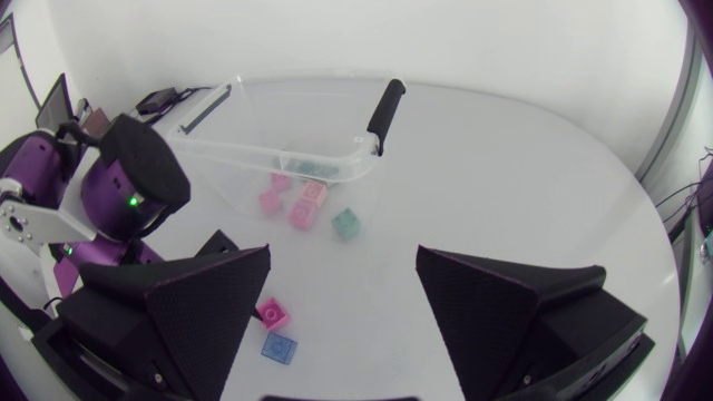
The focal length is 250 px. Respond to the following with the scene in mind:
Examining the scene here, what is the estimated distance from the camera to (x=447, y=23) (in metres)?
0.476

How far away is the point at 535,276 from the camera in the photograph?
0.047 meters

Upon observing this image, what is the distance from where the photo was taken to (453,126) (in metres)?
0.487

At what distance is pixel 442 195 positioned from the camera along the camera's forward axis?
37.6 centimetres

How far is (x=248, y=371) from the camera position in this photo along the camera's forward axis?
23.5 cm

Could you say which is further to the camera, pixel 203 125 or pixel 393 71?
pixel 393 71

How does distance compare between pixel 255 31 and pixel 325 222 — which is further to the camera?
pixel 255 31

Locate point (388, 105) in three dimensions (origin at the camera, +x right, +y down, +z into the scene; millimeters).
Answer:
(41, -80, 235)

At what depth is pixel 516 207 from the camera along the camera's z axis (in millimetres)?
338

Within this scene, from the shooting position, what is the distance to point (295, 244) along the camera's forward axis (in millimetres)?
352

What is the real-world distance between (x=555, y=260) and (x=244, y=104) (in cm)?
56.0

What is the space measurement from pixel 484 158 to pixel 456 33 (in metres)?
0.326

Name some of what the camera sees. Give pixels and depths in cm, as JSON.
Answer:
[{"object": "container", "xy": [333, 173], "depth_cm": 19.7}]

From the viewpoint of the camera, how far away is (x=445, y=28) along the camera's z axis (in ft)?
1.599

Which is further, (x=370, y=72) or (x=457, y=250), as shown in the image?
(x=370, y=72)

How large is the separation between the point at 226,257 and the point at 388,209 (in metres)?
0.316

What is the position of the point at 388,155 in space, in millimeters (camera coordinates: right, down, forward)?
(75, -58, 450)

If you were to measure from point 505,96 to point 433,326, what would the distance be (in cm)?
60.8
